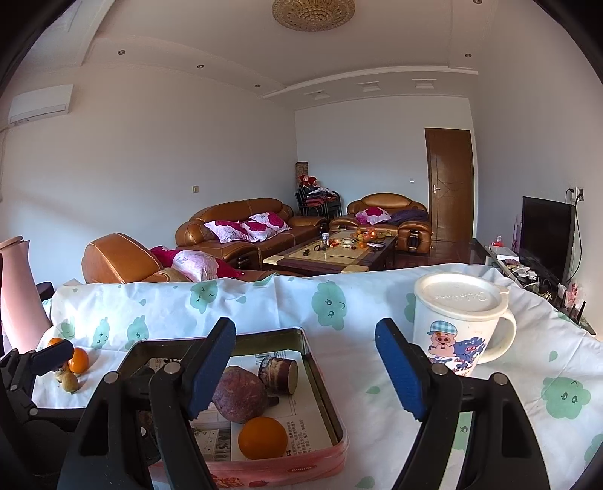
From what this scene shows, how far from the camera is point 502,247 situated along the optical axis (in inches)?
60.27

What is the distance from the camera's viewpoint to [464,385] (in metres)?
0.07

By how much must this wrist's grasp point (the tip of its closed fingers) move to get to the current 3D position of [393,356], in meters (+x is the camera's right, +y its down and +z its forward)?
(0.038, 0.006, -0.038)

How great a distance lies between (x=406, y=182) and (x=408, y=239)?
1.43 meters

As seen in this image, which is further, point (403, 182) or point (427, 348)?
point (403, 182)

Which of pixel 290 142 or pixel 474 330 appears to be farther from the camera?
pixel 290 142

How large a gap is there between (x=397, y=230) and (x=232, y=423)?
321.4 cm

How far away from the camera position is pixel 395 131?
11.739 ft

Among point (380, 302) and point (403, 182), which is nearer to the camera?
point (380, 302)

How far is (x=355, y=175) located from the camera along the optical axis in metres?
4.15

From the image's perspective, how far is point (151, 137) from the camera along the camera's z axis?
194.4 centimetres

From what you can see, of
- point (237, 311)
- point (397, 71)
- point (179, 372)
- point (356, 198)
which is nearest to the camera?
point (179, 372)

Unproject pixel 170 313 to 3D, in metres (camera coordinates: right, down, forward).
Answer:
(-0.190, 0.077, 0.284)

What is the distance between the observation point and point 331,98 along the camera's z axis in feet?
12.07

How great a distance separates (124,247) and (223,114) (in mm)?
2719

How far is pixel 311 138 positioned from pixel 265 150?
1206mm

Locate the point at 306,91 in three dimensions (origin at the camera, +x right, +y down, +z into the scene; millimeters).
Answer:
(35, -3000, 3351)

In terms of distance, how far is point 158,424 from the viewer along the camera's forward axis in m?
0.04

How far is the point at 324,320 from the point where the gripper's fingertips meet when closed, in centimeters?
16.2

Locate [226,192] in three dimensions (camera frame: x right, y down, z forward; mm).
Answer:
(-1120, -972, 3103)

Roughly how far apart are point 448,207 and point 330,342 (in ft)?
14.18

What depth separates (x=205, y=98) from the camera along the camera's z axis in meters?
2.46

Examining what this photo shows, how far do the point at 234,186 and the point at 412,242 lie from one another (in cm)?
268.0

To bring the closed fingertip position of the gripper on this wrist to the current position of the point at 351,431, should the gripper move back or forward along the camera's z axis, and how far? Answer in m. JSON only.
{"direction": "forward", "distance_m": 0.023}

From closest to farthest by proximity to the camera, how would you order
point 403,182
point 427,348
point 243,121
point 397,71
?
point 427,348, point 397,71, point 243,121, point 403,182

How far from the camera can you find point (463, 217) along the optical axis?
11.372 feet

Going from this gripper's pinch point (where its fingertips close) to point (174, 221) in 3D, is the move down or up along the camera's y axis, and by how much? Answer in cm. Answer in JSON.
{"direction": "up", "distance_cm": 49.4}
